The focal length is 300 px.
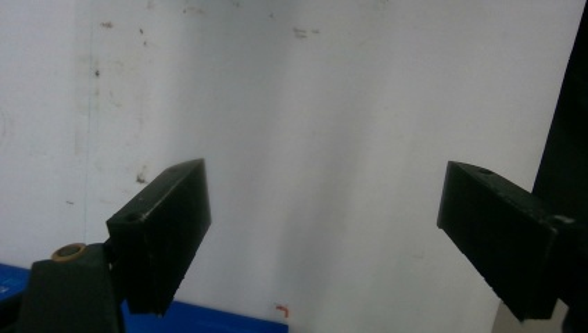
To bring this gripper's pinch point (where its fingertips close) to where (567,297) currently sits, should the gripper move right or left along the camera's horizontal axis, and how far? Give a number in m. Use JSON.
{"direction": "right", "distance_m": 0.048}

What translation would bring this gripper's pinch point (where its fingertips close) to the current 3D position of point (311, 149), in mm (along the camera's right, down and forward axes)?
(2, -19, 83)

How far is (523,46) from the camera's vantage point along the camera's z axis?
0.589 feet

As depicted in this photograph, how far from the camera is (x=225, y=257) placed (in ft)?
0.694

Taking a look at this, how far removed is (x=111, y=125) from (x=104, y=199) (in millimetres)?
53

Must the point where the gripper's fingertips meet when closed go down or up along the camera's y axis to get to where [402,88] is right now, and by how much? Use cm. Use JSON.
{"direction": "up", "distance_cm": 5.7}

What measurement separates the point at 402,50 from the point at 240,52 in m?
0.101

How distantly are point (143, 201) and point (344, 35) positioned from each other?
0.519 ft

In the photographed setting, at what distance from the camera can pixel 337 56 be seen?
0.187 meters

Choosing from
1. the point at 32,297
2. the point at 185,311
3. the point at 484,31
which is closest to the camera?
the point at 32,297

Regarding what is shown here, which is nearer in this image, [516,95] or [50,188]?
[516,95]

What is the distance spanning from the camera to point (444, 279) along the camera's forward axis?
203 mm

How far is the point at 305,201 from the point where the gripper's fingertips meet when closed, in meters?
0.090

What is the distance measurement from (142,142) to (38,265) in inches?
6.11

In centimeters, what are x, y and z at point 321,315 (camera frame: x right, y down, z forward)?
(1.9, 10.6, 21.3)

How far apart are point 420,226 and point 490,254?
125mm

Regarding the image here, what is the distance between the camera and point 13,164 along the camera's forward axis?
0.213m

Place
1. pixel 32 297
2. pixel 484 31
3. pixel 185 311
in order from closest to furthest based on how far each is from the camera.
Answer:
pixel 32 297
pixel 484 31
pixel 185 311

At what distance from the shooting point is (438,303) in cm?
20.6

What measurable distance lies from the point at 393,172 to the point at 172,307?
17.9 cm

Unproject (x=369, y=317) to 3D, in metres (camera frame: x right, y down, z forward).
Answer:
(0.053, 0.106, 0.211)

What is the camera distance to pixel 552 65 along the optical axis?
7.09 inches

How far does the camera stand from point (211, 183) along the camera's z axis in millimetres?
205

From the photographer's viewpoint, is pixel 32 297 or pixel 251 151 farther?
pixel 251 151

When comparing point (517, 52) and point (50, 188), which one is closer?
point (517, 52)

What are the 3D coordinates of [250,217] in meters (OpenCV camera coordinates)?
(-0.030, 0.034, 0.206)

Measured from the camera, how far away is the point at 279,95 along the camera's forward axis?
0.634ft
